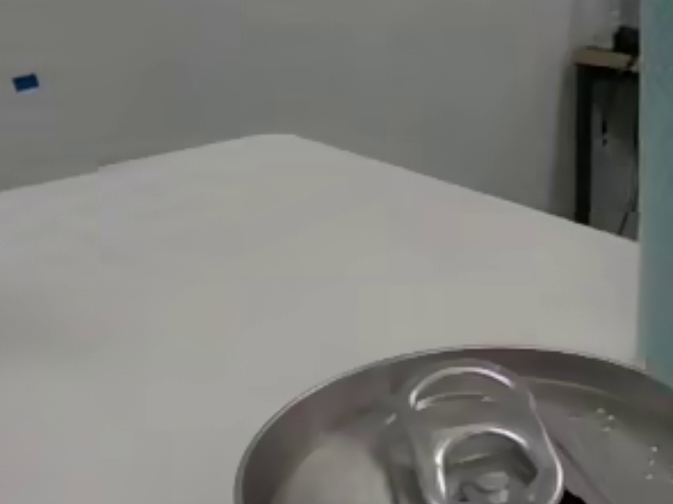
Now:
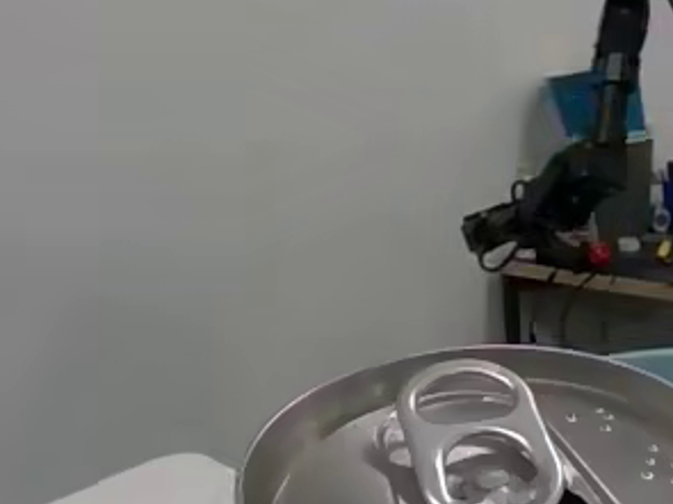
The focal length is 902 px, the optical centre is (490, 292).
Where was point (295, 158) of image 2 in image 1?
out of view
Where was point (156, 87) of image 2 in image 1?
out of view
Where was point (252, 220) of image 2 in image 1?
out of view
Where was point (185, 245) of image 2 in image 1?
out of view
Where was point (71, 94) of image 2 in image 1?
out of view
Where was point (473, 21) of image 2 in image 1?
out of view
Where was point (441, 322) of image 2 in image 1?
[513, 105]
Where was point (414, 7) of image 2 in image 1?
out of view
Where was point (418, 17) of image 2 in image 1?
out of view
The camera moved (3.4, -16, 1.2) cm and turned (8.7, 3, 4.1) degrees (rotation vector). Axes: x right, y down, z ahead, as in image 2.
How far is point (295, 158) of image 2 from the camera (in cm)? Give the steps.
Same point in image 1: out of view, so can't triangulate
Estimated depth ~ 153.0 cm
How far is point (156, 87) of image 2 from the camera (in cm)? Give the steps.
Same point in image 1: out of view, so can't triangulate
Estimated depth ~ 133.5 cm
